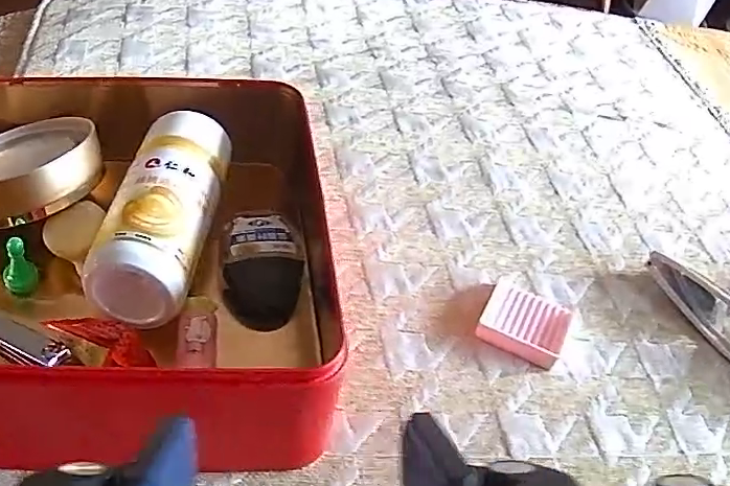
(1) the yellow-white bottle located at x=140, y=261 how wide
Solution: roughly 1.7 in
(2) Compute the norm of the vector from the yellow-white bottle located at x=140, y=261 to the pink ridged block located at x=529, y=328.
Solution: roughly 7.2 in
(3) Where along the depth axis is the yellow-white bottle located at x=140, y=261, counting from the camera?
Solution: roughly 11.9 in
